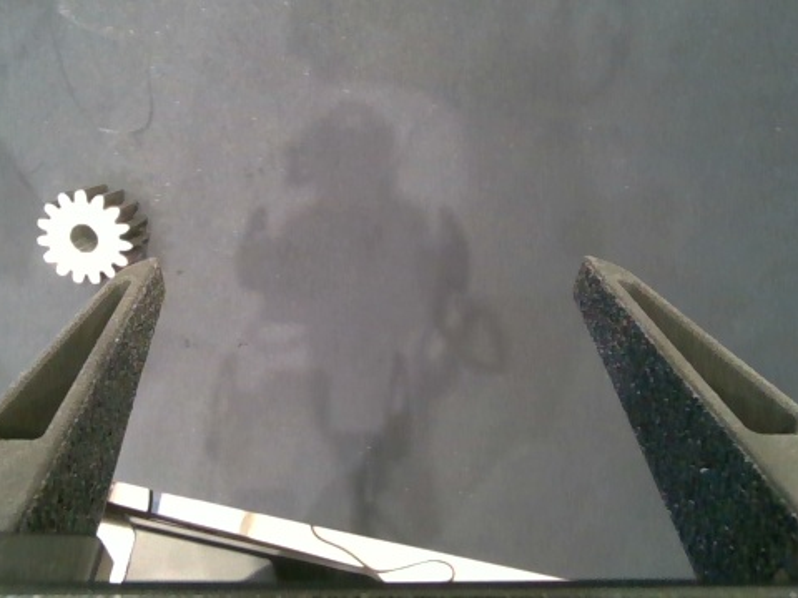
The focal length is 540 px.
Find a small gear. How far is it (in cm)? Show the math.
Location: (97, 233)
Endpoints: (47, 260), (136, 202)
Span in pixels = √((136 − 47)² + (260 − 202)²) = 106 px
Real span ≈ 5.7 cm
Depth = focal length × real span ÷ span in pixels = 540 × 5.7 ÷ 106 = 29.0 cm
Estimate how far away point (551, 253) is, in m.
0.312
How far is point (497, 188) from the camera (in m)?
0.302
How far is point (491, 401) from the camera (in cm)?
34.1
